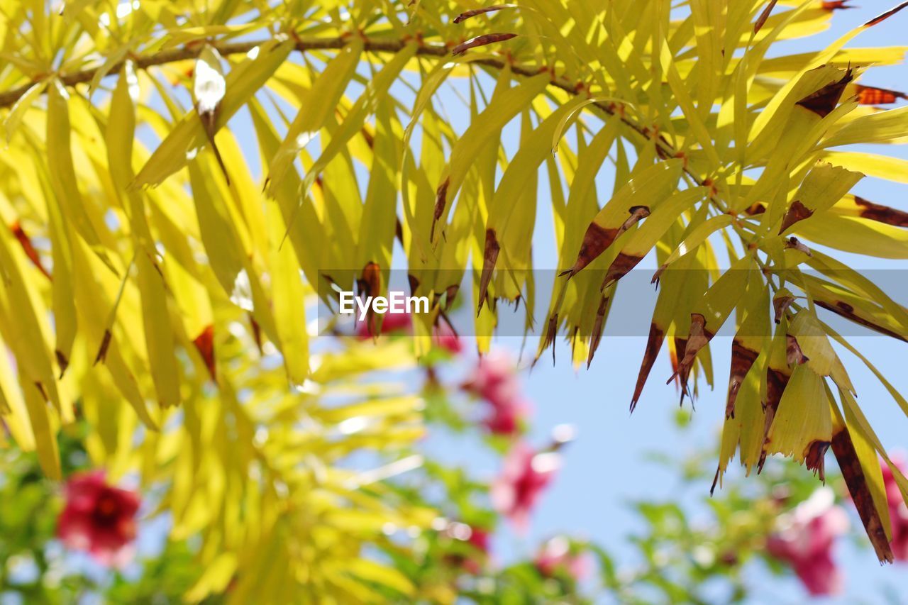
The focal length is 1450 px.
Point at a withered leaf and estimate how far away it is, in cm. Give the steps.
Position in the image: (861, 494)
Endpoints: (837, 433), (886, 562)
Size in the image = sqrt((886 - 837)^2 + (562 - 433)^2) = 138 px
Actual size: about 15.6 cm
Depth = focal length * actual size / size in the image = 1450 * 15.6 / 138 = 163.9 cm
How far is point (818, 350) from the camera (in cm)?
161.2
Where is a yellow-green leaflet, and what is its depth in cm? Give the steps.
Position in the image: (482, 135)
Endpoints: (436, 213), (541, 74)
Size in the image = sqrt((541 - 436)^2 + (213 - 74)^2) = 174 px
Actual size: about 23.1 cm
Depth = focal length * actual size / size in the image = 1450 * 23.1 / 174 = 192.5 cm
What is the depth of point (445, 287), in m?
2.21
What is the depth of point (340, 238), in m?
2.36
